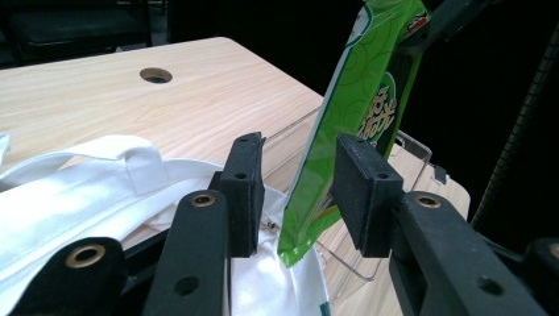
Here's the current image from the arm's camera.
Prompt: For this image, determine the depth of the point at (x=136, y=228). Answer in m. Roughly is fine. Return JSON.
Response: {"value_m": 0.22}

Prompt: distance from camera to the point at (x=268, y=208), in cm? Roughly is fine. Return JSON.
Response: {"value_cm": 23}

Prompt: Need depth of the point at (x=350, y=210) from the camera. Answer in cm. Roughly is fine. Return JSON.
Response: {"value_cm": 9}

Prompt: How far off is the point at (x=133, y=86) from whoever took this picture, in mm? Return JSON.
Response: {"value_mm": 424}

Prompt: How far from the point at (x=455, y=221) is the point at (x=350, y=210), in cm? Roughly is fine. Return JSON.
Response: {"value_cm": 3}

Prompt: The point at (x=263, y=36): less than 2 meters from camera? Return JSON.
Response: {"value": true}

